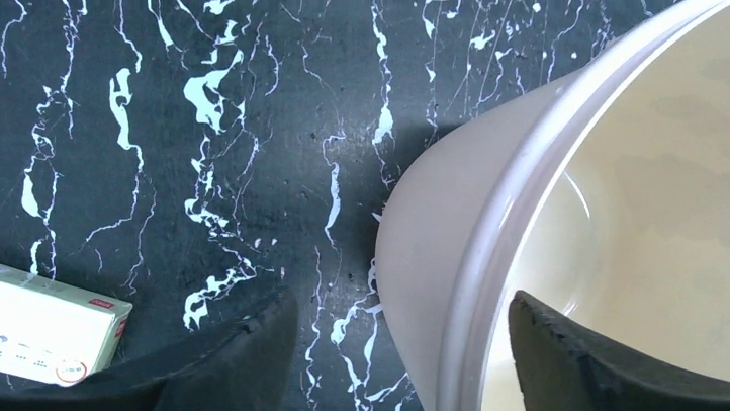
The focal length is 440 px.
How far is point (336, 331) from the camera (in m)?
0.344
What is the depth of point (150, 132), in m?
0.295
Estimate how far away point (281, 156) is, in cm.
31.6
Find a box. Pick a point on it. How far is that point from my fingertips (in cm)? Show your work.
Where the fingertips would meet: at (401, 298), depth: about 14.9 cm
Box: at (49, 332), depth: about 26.7 cm
Forward = object depth - fingertip depth = 26.7 - 14.9 = 11.8 cm
Right of the fingertips: about -22.0 cm
Down from the fingertips: about 3.6 cm
Total distance = sqrt(forward^2 + right^2 + down^2) = sqrt(11.8^2 + (-22.0)^2 + 3.6^2) = 25.2 cm
